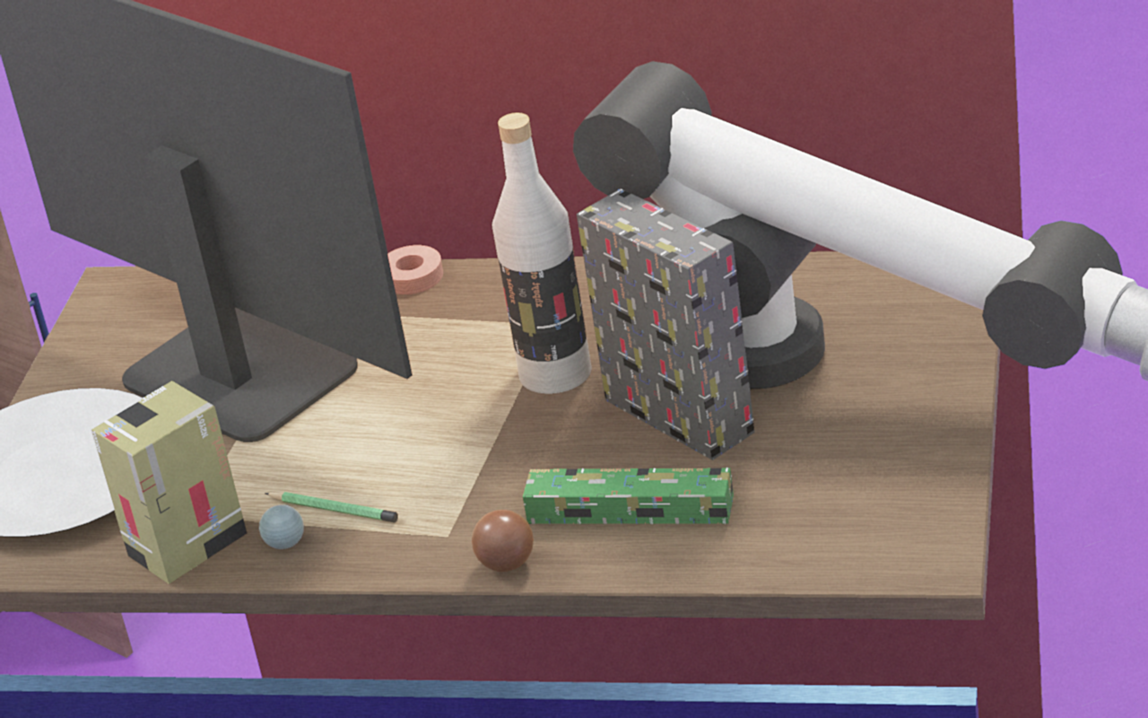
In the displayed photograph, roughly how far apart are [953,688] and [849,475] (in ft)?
1.517

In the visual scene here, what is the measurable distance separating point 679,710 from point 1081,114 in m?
2.858

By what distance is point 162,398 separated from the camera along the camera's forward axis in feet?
8.309

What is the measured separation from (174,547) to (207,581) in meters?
0.046

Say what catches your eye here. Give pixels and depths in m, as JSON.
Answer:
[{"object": "pencil", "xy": [335, 506], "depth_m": 2.604}, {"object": "ball", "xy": [281, 527], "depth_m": 2.547}]

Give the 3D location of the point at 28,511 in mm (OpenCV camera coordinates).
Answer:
(-549, 153, 2673)

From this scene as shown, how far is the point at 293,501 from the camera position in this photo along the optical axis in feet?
8.606

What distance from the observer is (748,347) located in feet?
8.816

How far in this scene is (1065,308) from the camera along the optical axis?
246.7 cm

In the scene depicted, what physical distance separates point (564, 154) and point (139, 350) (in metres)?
0.554

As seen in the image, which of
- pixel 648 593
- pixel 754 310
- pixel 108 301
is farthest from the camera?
pixel 108 301

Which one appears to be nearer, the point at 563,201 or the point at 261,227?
the point at 261,227

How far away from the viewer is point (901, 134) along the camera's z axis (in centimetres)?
300.8

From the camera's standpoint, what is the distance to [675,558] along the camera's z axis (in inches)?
97.81

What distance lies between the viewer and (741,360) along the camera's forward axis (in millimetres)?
2571

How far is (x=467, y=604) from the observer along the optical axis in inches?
98.08

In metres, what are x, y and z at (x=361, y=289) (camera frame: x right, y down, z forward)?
(-0.206, -0.067, 2.578)

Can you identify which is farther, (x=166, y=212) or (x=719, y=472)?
(x=166, y=212)
